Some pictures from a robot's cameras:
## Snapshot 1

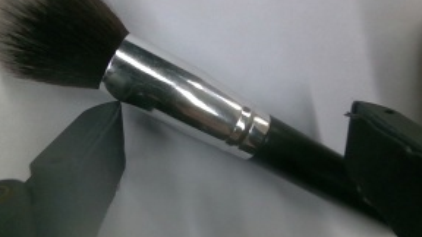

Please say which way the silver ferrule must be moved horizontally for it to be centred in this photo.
right
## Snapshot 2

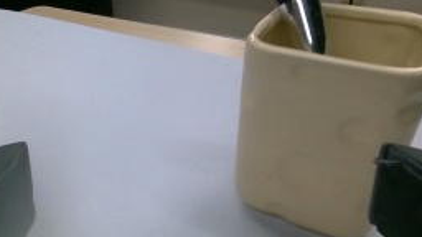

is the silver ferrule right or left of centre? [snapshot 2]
right
